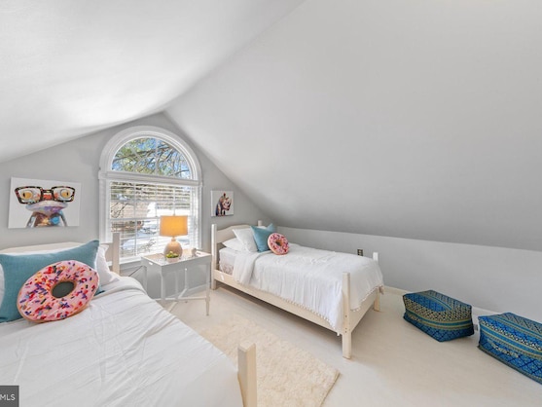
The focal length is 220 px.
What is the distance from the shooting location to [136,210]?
2700 millimetres

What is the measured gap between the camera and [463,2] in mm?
1217

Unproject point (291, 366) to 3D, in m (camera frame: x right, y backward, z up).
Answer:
(0.16, -1.80, -1.33)

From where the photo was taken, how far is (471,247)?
2778 mm

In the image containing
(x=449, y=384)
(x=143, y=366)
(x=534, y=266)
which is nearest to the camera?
(x=143, y=366)

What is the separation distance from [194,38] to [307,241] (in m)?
3.72

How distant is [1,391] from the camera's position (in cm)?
75

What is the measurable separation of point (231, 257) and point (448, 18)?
10.1ft

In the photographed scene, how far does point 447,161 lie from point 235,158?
93.5 inches

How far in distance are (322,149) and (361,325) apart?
200 centimetres

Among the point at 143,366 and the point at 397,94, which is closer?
the point at 143,366

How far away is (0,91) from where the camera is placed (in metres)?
0.82

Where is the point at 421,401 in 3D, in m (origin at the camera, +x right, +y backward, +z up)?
(1.03, -1.54, -1.36)

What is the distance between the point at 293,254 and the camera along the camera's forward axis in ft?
9.74

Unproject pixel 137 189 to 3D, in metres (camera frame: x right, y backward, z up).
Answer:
(-1.69, -2.71, 0.18)

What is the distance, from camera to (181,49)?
4.07 feet

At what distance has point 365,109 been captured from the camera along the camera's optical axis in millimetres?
1899

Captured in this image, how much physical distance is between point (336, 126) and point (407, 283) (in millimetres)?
2587

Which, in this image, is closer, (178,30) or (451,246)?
(178,30)

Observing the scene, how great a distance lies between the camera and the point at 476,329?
2388mm

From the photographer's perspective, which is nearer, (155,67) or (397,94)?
(155,67)

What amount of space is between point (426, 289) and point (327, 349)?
192 cm

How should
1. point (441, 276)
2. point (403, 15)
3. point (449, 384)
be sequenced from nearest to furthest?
point (403, 15) → point (449, 384) → point (441, 276)
